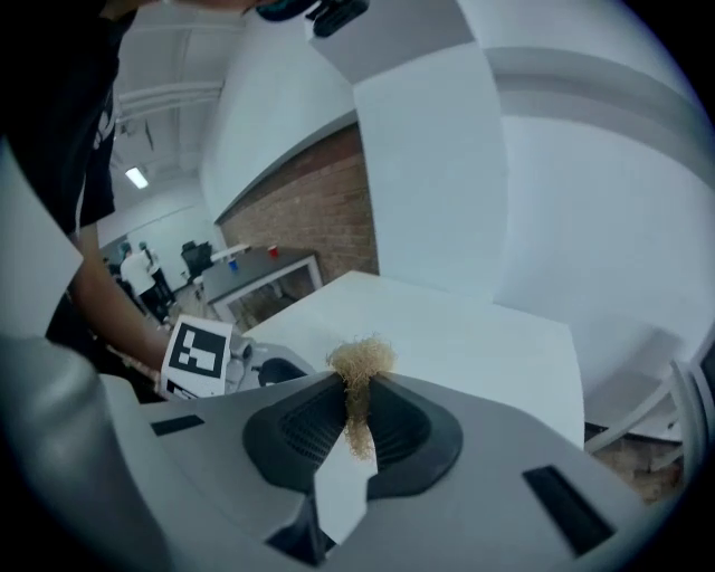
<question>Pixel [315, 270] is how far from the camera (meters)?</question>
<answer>1.281 m</answer>
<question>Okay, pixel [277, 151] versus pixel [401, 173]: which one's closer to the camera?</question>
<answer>pixel [401, 173]</answer>
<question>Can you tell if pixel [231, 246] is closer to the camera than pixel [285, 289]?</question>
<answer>no</answer>
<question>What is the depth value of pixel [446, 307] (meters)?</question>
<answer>0.445 m</answer>
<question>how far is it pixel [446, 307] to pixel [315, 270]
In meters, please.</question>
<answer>1.034 m</answer>
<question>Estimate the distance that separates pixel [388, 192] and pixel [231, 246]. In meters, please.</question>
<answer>4.467 m</answer>
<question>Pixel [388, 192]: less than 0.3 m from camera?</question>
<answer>no</answer>
